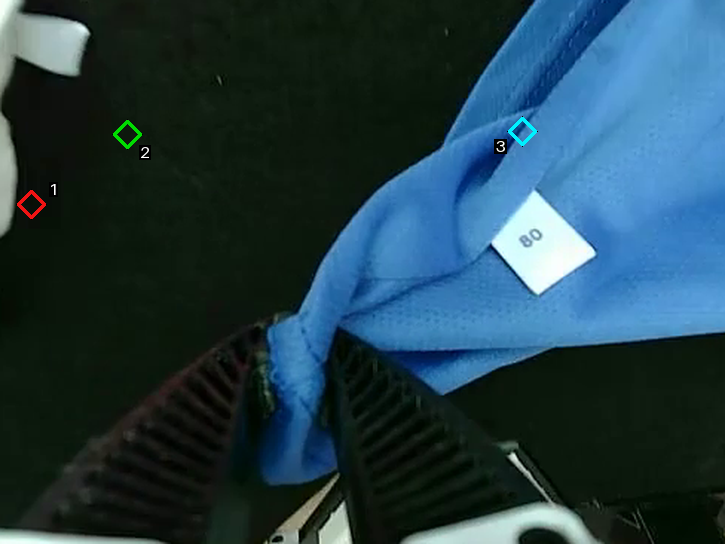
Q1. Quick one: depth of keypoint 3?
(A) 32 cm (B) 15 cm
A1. B

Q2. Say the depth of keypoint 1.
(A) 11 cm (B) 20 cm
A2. B

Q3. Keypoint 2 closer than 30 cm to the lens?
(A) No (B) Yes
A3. B

